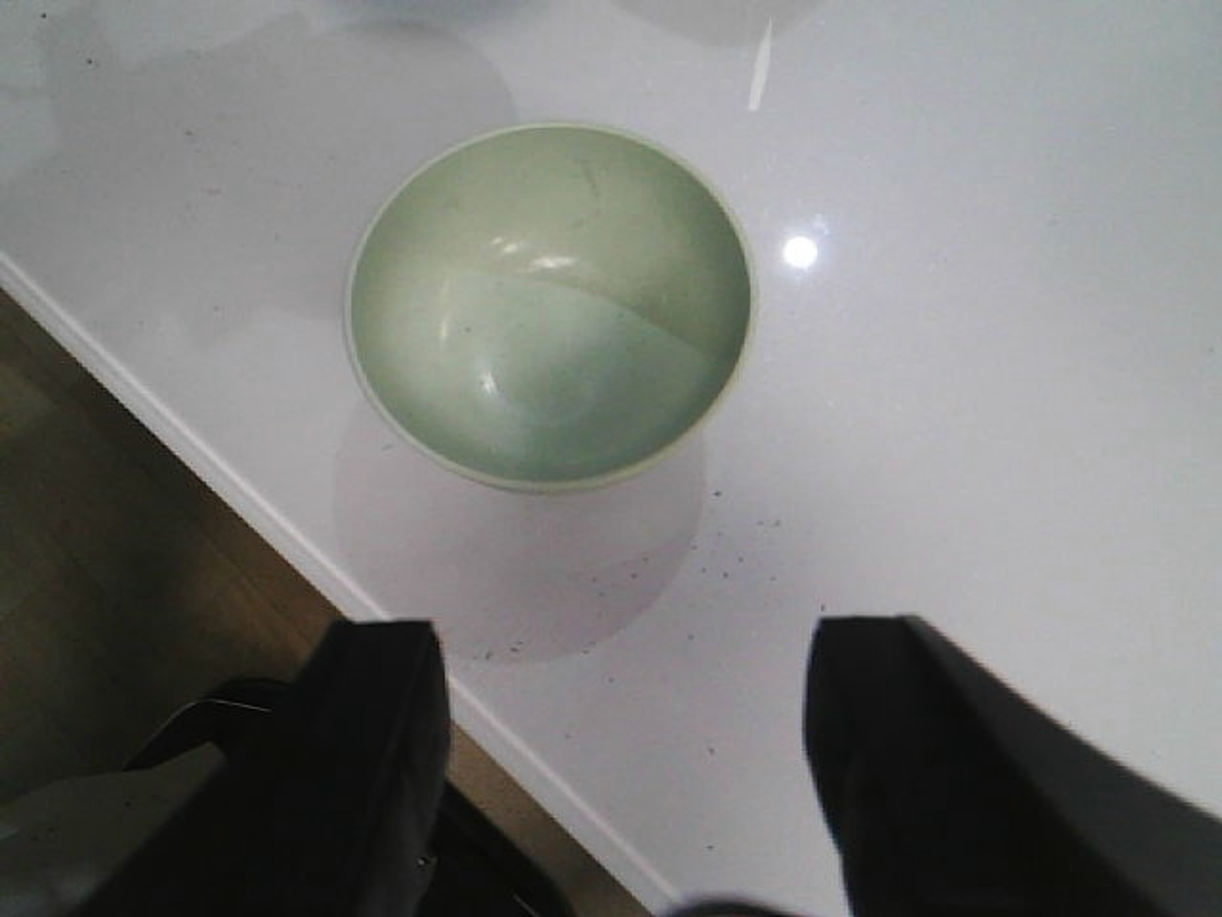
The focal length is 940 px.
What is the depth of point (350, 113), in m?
0.401
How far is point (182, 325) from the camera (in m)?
0.370
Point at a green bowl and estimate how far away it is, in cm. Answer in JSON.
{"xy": [548, 291], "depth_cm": 35.0}
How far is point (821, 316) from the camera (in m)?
0.366
